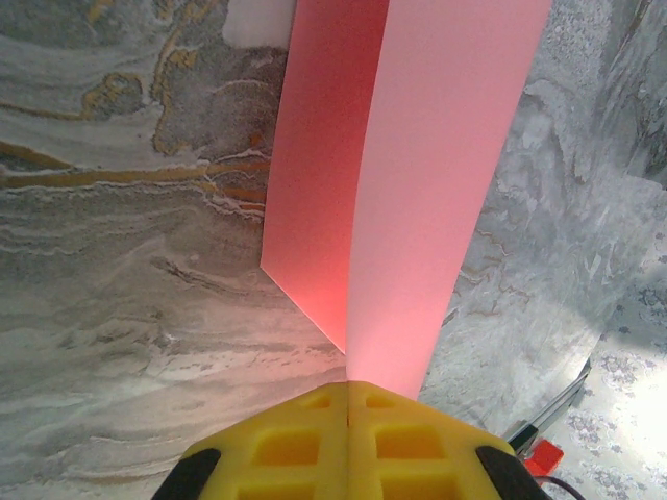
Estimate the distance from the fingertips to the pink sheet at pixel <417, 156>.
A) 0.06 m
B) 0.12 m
A) 0.06 m
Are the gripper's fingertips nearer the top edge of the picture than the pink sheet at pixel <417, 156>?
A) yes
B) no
B) no
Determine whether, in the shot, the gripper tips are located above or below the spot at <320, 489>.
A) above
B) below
A) above
